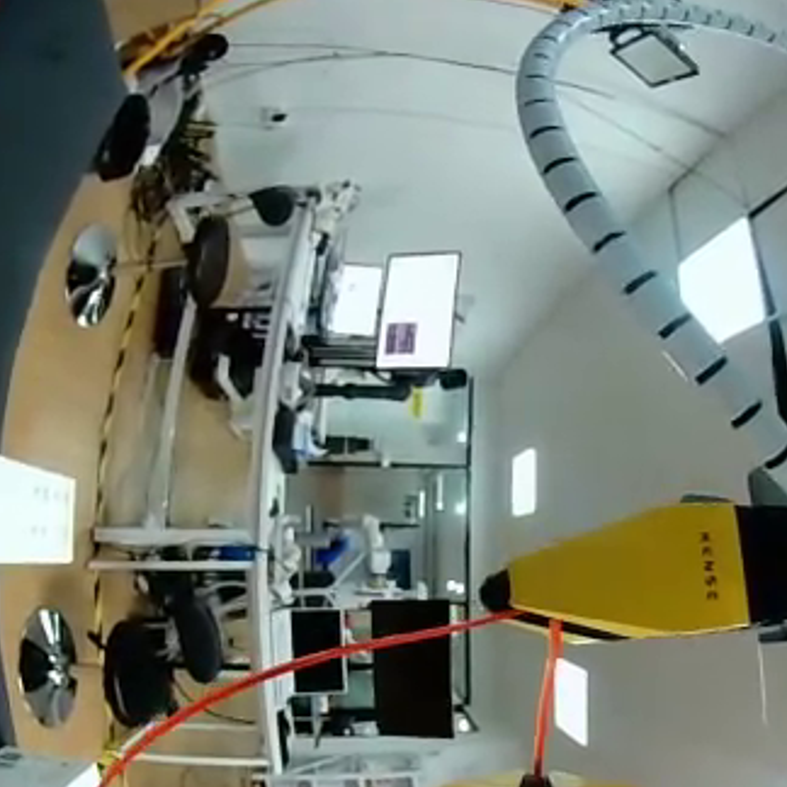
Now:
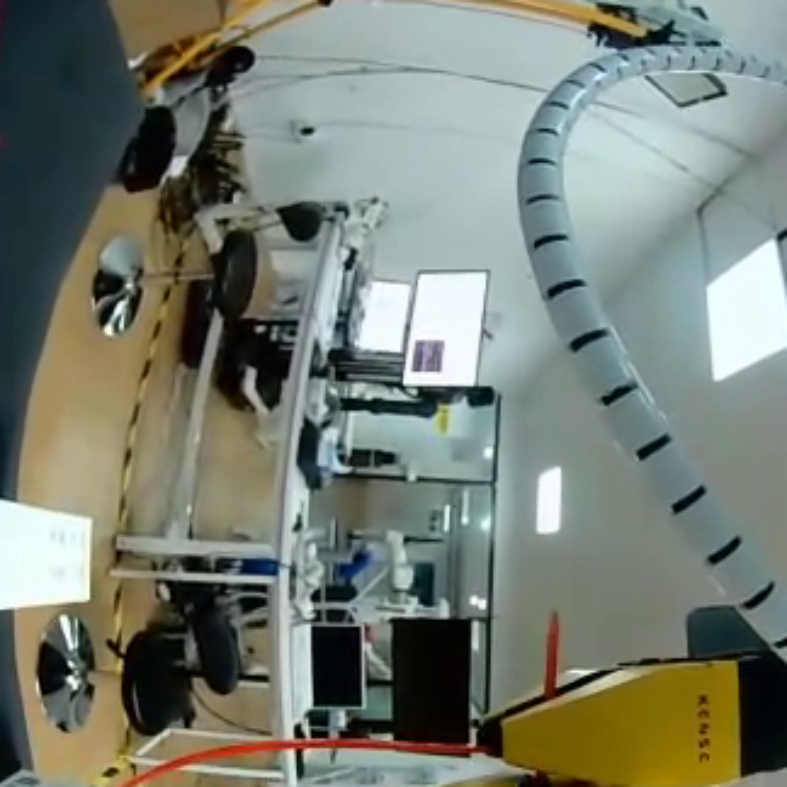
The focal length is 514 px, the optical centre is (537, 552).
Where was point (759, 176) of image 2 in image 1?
[731, 154]
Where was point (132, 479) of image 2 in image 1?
[108, 472]
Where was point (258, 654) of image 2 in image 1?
[239, 644]
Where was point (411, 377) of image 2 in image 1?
[385, 360]
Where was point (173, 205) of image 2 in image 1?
[145, 194]
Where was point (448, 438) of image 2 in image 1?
[421, 423]
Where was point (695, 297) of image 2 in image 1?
[667, 275]
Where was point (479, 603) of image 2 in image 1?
[457, 588]
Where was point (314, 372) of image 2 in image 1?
[288, 357]
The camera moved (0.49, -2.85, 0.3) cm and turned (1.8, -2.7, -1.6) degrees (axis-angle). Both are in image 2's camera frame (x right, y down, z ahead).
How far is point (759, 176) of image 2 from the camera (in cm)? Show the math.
Same point in image 1: (731, 154)
Lens distortion: too large to triangulate
Depth ~ 192.0 cm
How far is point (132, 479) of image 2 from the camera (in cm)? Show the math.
Same point in image 1: (108, 472)
Lens distortion: too large to triangulate
Depth ~ 156.5 cm
